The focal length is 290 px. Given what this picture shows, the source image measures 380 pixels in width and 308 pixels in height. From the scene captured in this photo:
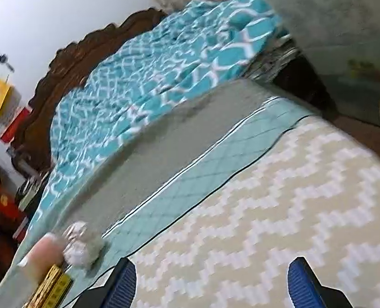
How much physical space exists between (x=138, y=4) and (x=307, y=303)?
266.0 centimetres

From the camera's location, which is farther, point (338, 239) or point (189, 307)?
point (189, 307)

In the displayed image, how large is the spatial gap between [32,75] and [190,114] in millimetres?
2204

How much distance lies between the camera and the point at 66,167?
1186 millimetres

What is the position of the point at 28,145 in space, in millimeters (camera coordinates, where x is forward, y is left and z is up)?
(2184, 1388, 117)

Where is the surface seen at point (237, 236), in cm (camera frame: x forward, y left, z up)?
(21.5, -3.7, -6.4)

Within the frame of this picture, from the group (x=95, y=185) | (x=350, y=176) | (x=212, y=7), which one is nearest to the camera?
(x=350, y=176)

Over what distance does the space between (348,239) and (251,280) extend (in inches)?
2.80

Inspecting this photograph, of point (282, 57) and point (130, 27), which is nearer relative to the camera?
point (282, 57)

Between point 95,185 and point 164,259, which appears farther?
point 95,185

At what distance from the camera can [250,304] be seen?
0.161 m

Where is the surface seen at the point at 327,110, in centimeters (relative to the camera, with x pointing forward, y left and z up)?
(62.2, -32.4, 11.4)

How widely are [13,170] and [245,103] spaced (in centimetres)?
247.3

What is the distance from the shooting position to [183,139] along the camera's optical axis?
0.446 metres

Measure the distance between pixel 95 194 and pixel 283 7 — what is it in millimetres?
504

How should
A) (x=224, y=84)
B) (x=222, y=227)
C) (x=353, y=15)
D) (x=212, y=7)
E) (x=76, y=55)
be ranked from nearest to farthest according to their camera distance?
1. (x=222, y=227)
2. (x=353, y=15)
3. (x=224, y=84)
4. (x=212, y=7)
5. (x=76, y=55)

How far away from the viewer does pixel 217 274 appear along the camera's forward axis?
0.198 metres

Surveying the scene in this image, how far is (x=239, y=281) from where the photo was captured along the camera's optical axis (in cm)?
18.1

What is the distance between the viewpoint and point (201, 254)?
22.5 centimetres

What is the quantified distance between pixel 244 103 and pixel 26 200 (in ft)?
6.837

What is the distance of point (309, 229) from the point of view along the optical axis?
0.569ft

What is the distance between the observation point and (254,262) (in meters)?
0.185

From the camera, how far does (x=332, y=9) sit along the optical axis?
1.132 ft
